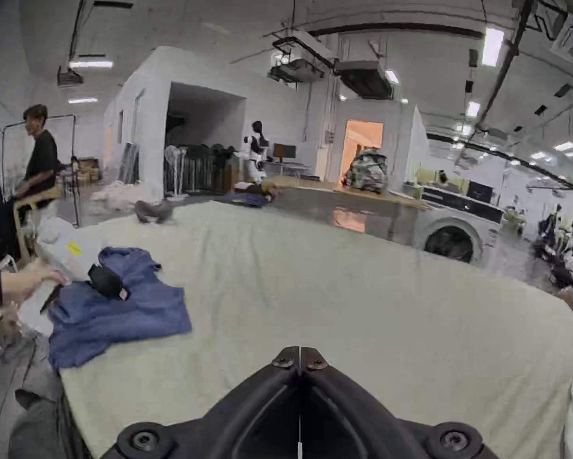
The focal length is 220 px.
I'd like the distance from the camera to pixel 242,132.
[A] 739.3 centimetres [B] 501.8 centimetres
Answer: [B] 501.8 centimetres
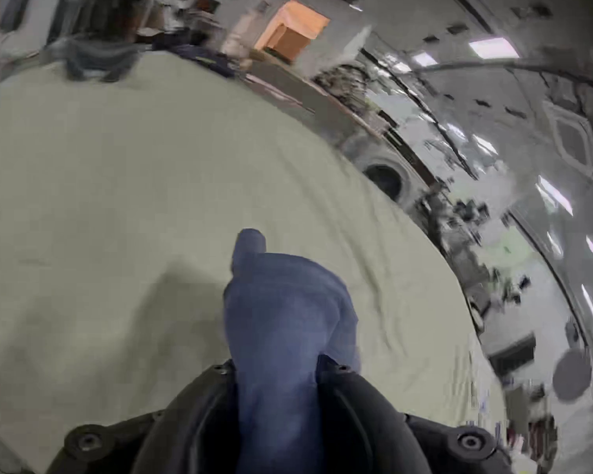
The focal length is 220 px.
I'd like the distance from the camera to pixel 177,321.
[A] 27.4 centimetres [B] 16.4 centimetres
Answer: [B] 16.4 centimetres
